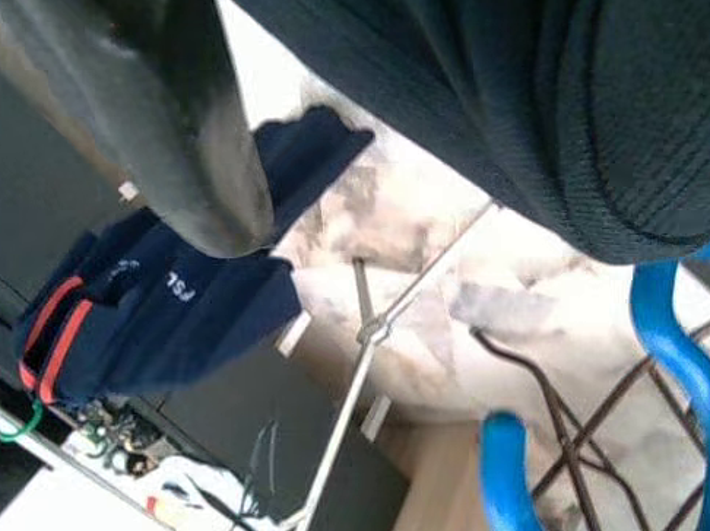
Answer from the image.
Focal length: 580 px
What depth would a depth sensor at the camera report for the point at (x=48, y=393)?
74.6 centimetres
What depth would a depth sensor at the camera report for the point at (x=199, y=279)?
84.0 centimetres
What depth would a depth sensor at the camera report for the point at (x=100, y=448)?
142.9 centimetres
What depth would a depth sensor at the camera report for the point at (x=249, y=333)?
80.0 centimetres
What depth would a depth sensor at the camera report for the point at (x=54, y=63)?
6.0 centimetres
